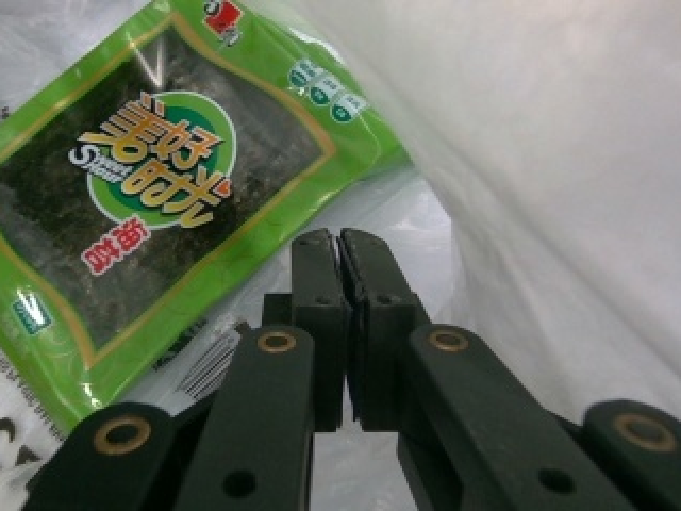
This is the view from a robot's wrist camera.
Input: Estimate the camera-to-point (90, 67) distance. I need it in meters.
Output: 0.155 m
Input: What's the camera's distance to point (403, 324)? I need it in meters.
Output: 0.079 m
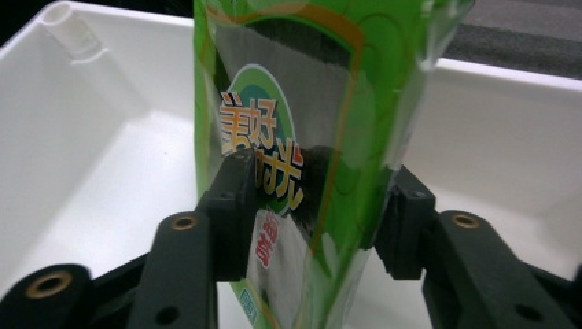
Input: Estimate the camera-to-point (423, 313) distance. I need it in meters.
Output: 0.138 m
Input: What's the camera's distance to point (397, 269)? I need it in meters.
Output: 0.077 m
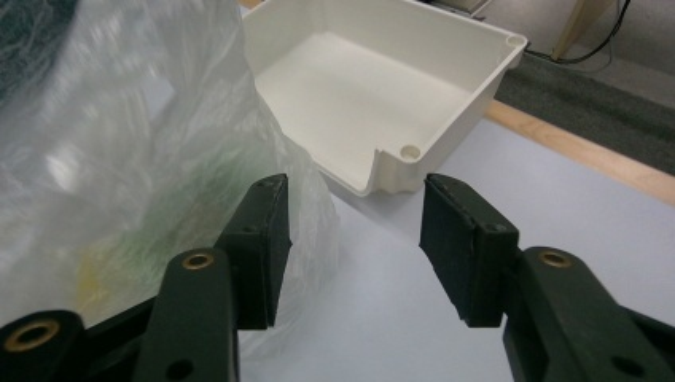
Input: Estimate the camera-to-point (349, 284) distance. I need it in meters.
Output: 0.298 m
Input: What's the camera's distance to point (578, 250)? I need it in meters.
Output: 0.290 m
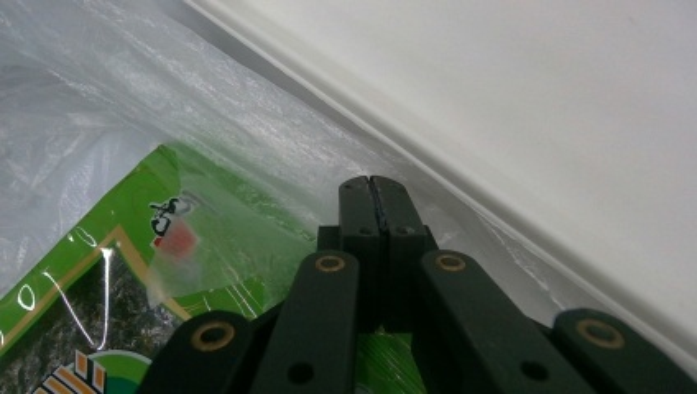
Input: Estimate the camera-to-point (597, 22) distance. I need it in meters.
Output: 0.127 m
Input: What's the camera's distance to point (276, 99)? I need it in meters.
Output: 0.120 m
